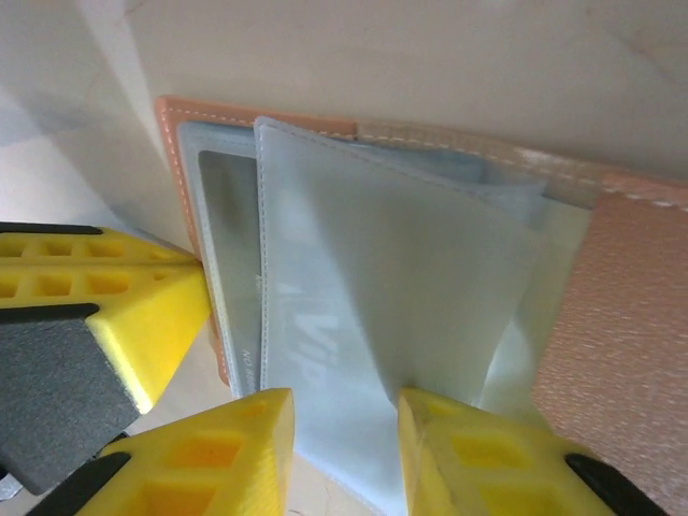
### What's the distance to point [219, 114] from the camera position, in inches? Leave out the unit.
3.8

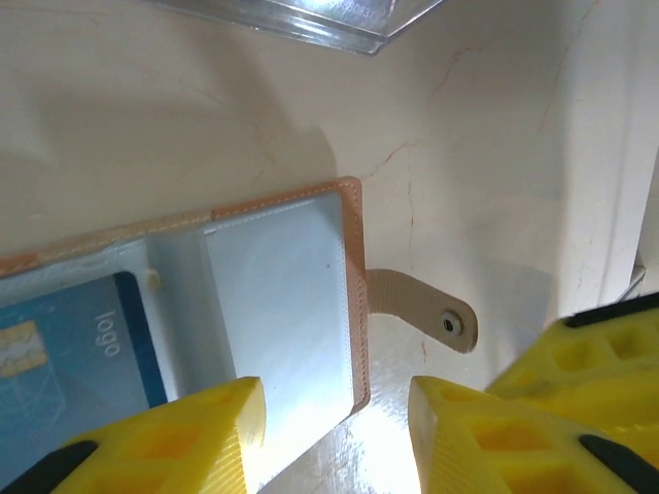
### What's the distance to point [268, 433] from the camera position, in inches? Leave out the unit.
5.4

